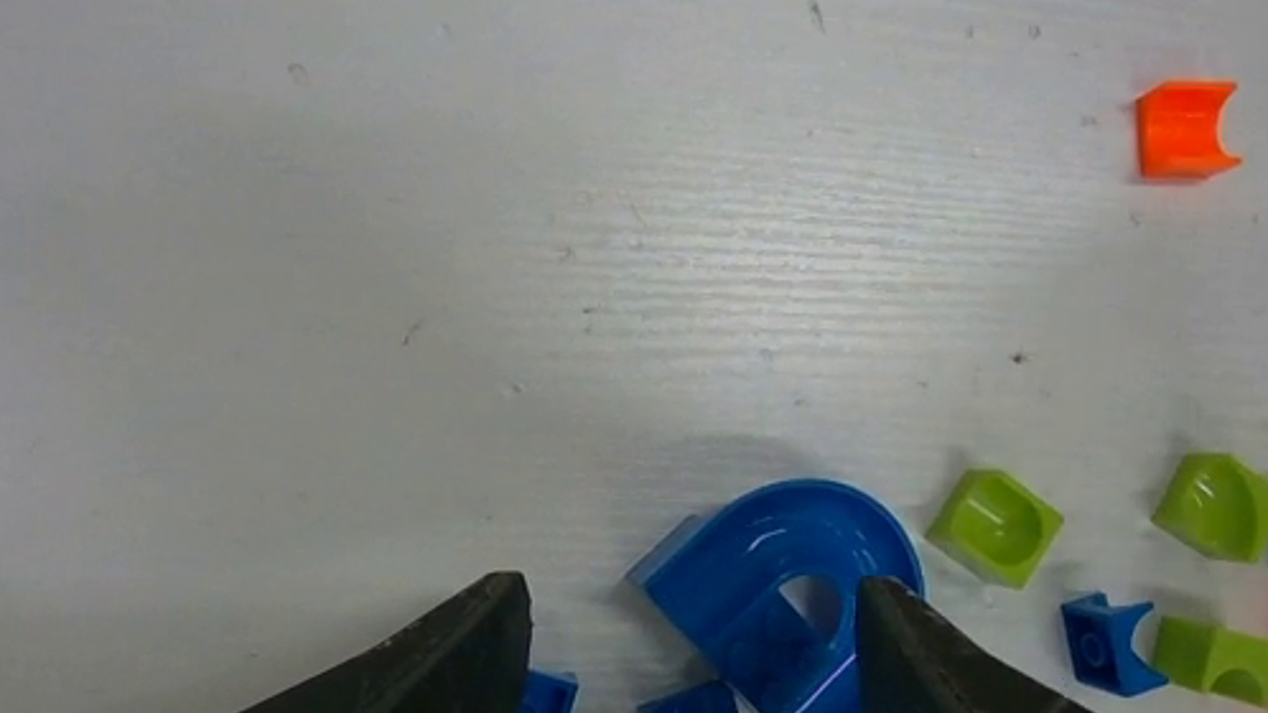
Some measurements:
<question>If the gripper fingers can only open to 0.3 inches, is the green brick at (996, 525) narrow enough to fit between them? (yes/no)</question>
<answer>No.</answer>
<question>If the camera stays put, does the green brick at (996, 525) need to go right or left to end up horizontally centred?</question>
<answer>Left.</answer>
